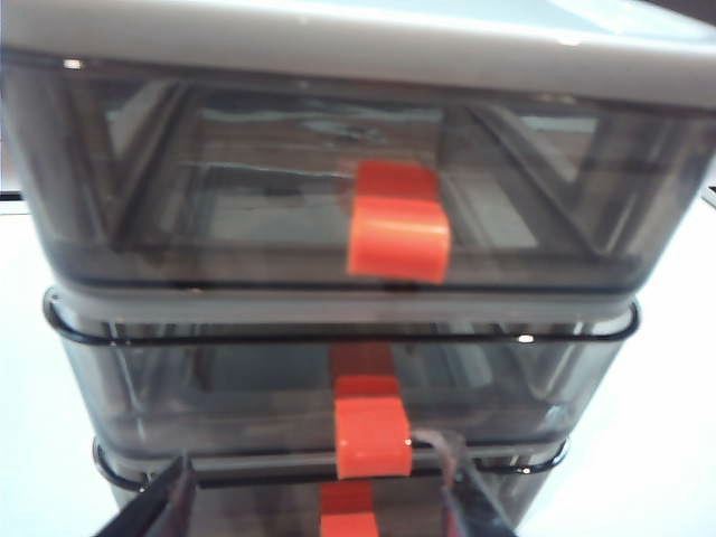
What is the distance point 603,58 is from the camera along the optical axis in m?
0.090

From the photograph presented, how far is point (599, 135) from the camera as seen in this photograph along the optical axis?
0.327 ft

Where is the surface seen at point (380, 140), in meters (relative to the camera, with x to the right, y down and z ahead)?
(0.003, -0.024, 0.095)

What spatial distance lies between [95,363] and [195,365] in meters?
0.020

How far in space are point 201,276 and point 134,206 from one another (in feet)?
0.060

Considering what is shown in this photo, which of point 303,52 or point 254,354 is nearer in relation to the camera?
point 303,52

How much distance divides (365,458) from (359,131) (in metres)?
0.069

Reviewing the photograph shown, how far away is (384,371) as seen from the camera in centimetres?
12.8

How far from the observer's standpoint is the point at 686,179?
0.109 metres

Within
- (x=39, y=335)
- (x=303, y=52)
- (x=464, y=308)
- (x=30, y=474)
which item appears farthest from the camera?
(x=39, y=335)

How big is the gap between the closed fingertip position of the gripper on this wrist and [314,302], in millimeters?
34

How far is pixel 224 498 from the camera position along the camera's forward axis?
0.140m

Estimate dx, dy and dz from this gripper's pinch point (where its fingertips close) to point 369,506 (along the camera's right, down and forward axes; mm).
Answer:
(10, 31, 53)

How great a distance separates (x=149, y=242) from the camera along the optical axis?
97mm

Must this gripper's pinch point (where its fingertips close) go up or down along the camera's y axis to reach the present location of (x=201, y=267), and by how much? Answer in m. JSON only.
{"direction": "up", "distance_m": 0.038}

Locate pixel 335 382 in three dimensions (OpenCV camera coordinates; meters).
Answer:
(-0.008, 0.028, 0.125)

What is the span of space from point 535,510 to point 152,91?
0.185m

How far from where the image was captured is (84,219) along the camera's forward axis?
9.3cm

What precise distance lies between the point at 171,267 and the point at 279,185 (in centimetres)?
2.7

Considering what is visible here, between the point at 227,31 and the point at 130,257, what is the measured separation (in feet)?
0.151

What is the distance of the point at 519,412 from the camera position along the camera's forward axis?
0.148 metres

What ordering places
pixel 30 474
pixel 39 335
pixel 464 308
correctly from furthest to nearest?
pixel 39 335
pixel 30 474
pixel 464 308

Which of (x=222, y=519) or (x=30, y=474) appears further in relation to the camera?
(x=30, y=474)

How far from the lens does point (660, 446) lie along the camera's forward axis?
8.63 inches

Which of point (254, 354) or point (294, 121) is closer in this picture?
point (294, 121)

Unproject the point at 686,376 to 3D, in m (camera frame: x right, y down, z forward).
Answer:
(0.161, 0.054, 0.257)

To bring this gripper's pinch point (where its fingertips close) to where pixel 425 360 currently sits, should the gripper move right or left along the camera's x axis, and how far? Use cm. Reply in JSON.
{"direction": "right", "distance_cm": 2.4}
